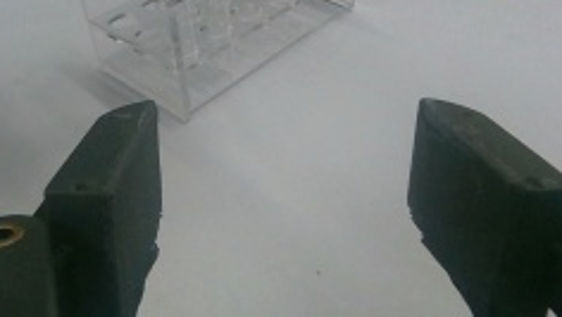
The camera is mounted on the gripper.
the spot at pixel column 234, row 156 camera range = 0.254 meters
range to the spot at pixel column 356, row 189 = 0.238 meters
distance between the spot at pixel column 27, row 22 and the spot at pixel column 279, row 203 = 0.243 meters
lens-to-spot at pixel column 27, row 22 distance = 0.351 meters
the spot at pixel column 294, row 265 or the spot at pixel column 191, row 156 in front = the spot at pixel column 294, row 265
distance from camera to the spot at pixel column 63, row 215 = 0.072 meters
